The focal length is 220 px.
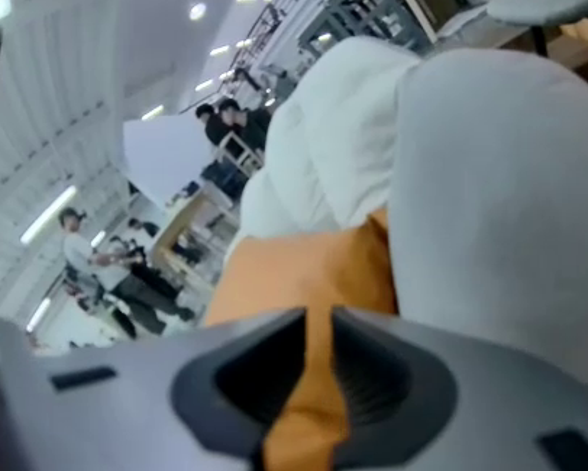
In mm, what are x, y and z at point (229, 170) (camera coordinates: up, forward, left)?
(1299, 4218, 1330)

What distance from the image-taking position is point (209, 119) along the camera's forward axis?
2286 millimetres

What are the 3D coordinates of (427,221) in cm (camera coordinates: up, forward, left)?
(0.7, 12.6, -8.7)

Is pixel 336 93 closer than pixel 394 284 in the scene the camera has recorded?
No

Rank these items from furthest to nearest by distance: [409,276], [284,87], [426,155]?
[284,87]
[409,276]
[426,155]

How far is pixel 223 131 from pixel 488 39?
100.10 inches

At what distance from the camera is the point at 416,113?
0.391 ft

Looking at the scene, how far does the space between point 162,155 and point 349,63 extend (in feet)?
18.05

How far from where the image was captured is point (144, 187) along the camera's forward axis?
3.95 m

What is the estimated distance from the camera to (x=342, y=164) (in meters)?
0.25

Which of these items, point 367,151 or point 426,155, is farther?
point 367,151

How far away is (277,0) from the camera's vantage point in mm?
4458

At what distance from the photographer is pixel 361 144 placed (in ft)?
0.68

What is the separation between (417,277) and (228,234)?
3956mm

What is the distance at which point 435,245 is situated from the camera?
12.3cm

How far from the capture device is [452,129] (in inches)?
3.76

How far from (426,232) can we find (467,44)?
1.42 metres

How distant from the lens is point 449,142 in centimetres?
9.9

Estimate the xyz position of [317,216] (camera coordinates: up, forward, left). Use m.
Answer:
(0.036, 0.416, -0.046)

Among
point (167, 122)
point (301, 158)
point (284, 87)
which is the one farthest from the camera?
point (167, 122)

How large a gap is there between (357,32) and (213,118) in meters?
1.80

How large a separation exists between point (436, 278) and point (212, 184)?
1999 millimetres

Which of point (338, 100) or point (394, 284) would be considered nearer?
point (394, 284)
